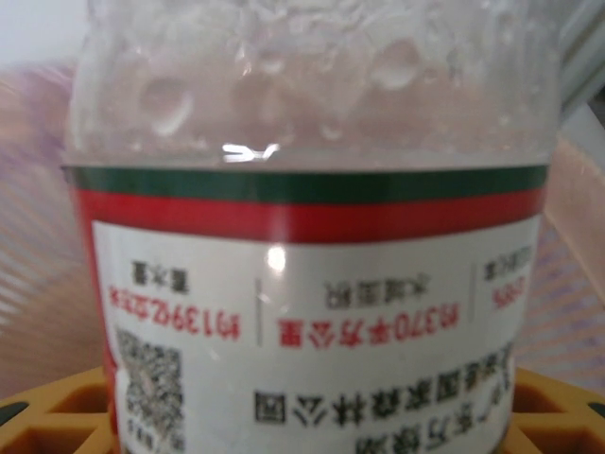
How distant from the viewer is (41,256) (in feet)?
0.533

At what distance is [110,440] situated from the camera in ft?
0.180

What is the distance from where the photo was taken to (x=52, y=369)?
20.5cm

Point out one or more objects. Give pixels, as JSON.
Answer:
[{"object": "clear red-labelled bottle", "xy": [302, 236]}]

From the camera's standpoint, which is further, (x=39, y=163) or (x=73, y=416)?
(x=39, y=163)

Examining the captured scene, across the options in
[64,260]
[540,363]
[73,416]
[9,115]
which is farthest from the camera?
[64,260]

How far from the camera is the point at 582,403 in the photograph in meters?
0.063

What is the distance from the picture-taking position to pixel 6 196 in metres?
0.133

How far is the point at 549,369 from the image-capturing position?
130 mm

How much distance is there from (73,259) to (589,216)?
204 mm

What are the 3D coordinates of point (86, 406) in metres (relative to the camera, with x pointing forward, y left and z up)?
(0.071, 0.042, -0.035)

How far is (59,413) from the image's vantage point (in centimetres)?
6.1

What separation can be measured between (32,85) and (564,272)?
17.2cm

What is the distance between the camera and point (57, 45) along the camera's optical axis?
24.7cm

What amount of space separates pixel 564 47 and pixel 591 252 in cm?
22.1

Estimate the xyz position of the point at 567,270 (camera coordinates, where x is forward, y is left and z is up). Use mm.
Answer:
(116, -83, -14)

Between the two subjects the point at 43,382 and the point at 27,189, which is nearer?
the point at 27,189
